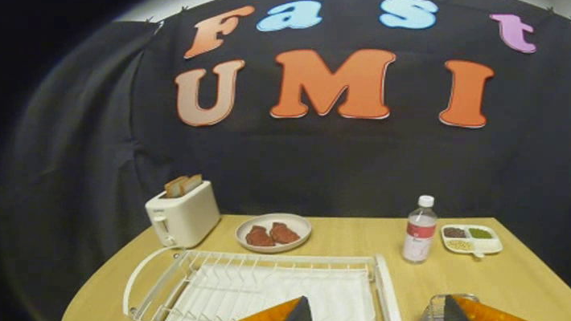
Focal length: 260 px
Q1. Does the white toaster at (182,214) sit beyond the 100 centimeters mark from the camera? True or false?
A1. false

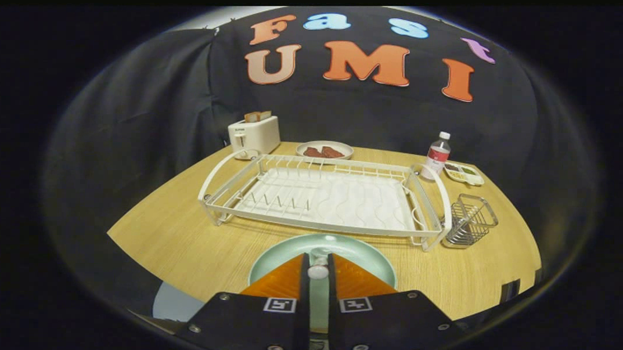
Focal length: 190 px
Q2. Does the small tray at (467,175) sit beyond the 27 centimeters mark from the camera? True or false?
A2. true

